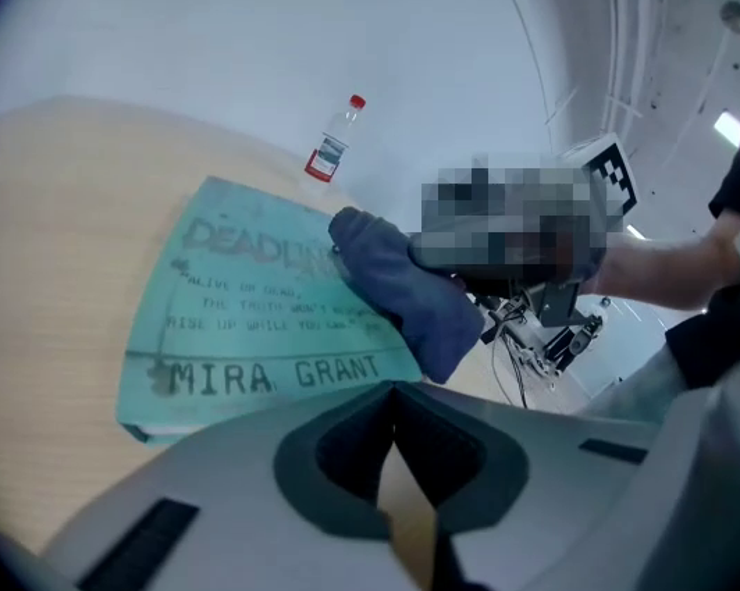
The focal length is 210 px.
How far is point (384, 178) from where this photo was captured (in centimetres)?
97.1

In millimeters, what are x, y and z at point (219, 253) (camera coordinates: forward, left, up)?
(137, 112, 29)

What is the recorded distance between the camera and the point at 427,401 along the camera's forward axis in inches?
3.28

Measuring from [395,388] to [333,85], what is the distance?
94.1 cm

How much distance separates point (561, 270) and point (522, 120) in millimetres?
1737

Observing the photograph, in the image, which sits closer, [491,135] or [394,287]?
[394,287]

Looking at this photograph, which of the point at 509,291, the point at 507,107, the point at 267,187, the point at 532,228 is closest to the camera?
the point at 532,228

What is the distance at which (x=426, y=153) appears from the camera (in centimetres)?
94.9

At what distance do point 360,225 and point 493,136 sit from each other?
1.520 metres

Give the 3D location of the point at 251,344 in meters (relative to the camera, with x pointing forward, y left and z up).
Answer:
(0.118, 0.071, -0.030)

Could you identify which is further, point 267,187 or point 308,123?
point 308,123

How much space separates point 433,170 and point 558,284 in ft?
3.915

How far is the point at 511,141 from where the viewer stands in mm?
1081

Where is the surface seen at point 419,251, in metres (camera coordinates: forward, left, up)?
(0.147, -0.036, 0.032)

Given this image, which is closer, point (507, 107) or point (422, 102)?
point (422, 102)

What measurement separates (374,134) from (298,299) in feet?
3.102

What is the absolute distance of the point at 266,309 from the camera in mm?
134

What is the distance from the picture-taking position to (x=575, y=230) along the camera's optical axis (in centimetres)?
10.1

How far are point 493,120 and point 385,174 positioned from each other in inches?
31.99

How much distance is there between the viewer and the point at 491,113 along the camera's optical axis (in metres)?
0.859

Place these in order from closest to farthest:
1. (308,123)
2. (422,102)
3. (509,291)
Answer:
(509,291), (308,123), (422,102)

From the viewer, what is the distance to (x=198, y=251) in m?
0.129

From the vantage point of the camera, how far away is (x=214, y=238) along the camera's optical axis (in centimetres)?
14.0
